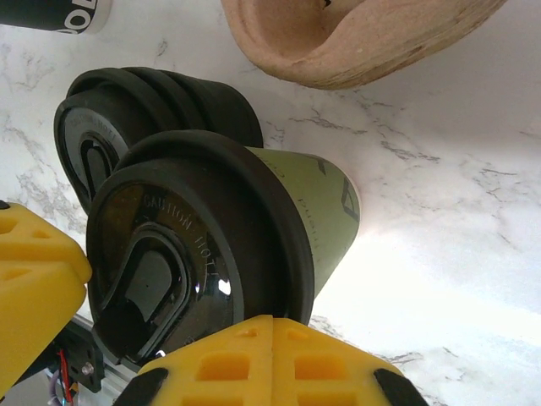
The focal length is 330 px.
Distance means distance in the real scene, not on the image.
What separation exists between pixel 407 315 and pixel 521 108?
0.117 meters

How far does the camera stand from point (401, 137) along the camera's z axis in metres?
0.171

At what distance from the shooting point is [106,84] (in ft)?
0.508

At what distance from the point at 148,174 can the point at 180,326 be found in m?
0.046

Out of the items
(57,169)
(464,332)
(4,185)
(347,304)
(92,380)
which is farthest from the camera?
(4,185)

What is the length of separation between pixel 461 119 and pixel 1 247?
188 mm

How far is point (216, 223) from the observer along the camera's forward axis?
8.3 cm

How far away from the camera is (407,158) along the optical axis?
0.172 metres

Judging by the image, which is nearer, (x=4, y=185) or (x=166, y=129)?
(x=166, y=129)

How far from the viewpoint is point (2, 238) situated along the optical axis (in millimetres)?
101

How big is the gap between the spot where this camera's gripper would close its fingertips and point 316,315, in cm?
13.2

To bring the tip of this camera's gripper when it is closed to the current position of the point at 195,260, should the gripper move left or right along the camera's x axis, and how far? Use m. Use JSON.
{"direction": "left", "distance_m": 0.021}

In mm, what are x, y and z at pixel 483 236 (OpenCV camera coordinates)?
(103, 15, 160)

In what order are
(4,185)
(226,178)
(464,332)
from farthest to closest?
(4,185) → (464,332) → (226,178)

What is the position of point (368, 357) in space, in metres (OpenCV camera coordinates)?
(0.020, 0.031, 0.068)

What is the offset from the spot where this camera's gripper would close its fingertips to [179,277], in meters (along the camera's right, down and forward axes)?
(-0.027, -0.015, 0.003)

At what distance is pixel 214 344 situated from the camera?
0.074m

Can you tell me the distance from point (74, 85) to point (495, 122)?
0.202 meters

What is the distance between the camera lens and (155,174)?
92mm

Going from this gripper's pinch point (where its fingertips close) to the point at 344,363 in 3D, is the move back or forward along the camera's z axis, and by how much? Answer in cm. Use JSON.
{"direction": "back", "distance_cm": 2.6}

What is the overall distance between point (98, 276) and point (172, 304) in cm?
3.5

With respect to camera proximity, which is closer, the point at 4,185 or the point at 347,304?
the point at 347,304

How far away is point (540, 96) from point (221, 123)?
0.475 feet

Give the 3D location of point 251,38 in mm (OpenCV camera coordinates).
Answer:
(-7, -64, 128)

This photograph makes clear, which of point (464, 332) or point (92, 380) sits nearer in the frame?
point (464, 332)

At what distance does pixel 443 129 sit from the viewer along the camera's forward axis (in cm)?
16.1

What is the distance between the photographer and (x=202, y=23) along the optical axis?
0.727 ft
